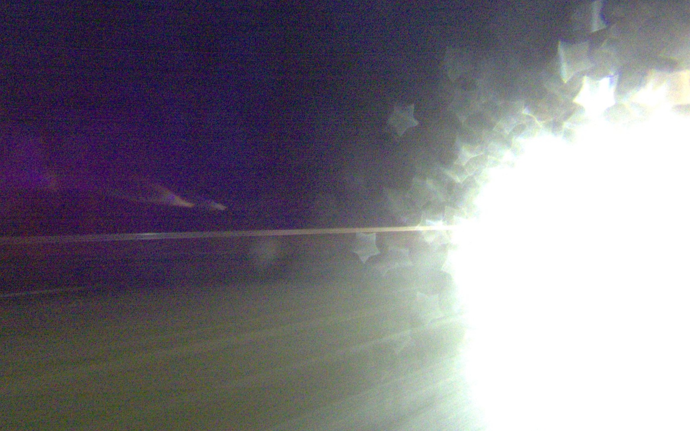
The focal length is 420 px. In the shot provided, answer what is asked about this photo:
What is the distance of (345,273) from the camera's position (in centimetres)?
961

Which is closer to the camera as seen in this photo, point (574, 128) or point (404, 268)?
point (404, 268)

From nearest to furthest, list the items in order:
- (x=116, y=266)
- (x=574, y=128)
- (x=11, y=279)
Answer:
(x=11, y=279) < (x=116, y=266) < (x=574, y=128)

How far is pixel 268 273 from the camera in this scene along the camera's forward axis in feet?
31.5

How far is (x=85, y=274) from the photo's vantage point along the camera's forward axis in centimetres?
926

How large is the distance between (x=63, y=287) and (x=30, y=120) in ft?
120

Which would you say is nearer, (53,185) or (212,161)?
(53,185)

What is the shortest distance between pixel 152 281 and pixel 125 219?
22479 millimetres

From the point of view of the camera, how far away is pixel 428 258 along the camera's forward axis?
12870mm

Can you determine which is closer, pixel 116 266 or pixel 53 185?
pixel 116 266

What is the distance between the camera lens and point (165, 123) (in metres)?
36.9

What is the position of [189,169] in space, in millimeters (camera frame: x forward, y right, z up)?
(33294, -12725, 3603)

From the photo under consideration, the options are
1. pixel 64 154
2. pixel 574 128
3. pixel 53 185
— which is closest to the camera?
pixel 64 154

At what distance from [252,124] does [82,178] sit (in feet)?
40.1

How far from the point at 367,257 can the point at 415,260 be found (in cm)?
155

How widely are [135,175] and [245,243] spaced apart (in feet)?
48.0

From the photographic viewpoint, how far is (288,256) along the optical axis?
13.6 m

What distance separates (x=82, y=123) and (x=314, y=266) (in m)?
27.0

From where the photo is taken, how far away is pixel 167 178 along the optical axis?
37.6 metres

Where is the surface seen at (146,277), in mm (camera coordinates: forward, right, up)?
(8769, -4288, -1286)

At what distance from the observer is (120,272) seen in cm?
961

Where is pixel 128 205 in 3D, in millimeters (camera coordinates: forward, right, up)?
(28040, -15070, 676)

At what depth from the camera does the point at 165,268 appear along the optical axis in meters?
10.5
